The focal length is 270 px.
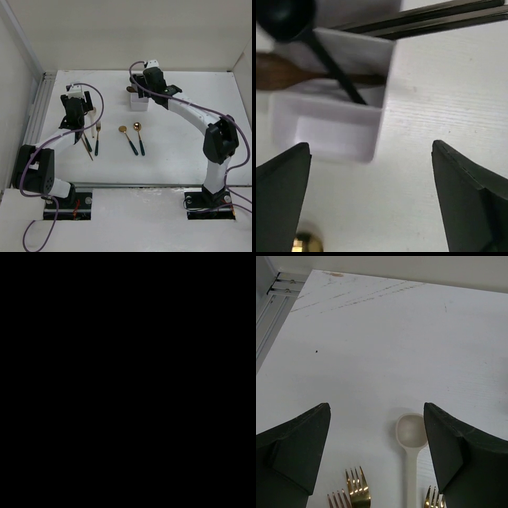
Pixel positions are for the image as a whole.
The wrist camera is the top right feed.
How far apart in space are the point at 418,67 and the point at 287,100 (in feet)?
0.517

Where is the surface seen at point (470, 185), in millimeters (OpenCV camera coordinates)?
(28, 19, 87)

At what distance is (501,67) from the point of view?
324mm

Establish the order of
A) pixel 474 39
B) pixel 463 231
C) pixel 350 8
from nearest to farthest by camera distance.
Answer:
1. pixel 463 231
2. pixel 350 8
3. pixel 474 39

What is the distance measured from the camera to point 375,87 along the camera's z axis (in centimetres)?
30.9

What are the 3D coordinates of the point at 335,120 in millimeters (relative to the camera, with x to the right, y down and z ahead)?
(-51, -6, 302)

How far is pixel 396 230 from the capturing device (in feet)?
1.005

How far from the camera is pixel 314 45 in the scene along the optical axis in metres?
0.202

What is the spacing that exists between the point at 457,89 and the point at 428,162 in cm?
9.1

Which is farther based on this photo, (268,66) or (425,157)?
(425,157)

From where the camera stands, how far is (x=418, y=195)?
1.016 ft

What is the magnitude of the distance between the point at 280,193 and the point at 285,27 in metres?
0.129

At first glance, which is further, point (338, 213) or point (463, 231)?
point (338, 213)

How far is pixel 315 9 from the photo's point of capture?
0.605 feet

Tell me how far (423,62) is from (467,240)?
9.97 inches

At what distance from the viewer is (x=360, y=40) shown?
0.676ft

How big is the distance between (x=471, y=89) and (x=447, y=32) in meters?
0.075

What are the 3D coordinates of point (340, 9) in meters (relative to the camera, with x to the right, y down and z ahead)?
(-0.038, -0.105, 0.242)

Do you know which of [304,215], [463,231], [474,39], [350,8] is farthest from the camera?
[474,39]

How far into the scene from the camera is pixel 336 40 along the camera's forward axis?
0.696ft

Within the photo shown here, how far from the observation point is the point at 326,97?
0.261m

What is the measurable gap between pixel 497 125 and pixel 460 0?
204mm
